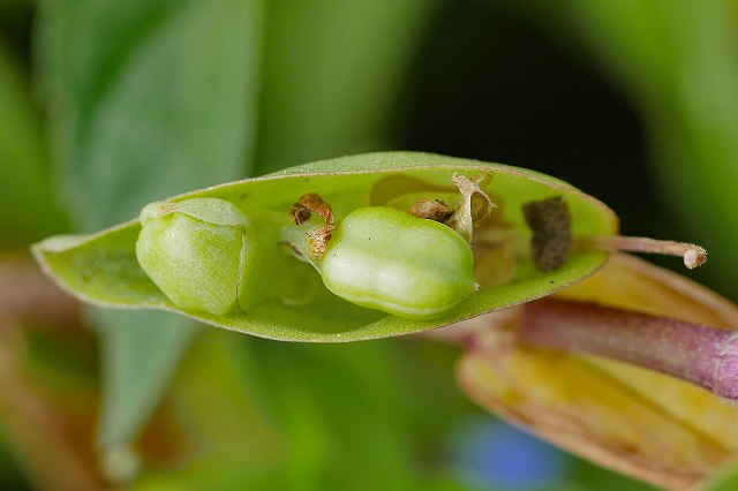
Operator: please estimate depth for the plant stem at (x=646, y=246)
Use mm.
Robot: 62 mm
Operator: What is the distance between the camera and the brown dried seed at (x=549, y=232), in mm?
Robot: 62 mm
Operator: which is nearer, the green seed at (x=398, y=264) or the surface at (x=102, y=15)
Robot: The green seed at (x=398, y=264)
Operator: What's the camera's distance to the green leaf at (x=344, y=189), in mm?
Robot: 60 mm
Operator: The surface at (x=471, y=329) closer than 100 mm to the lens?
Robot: Yes
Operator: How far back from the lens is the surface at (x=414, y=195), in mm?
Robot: 60 mm
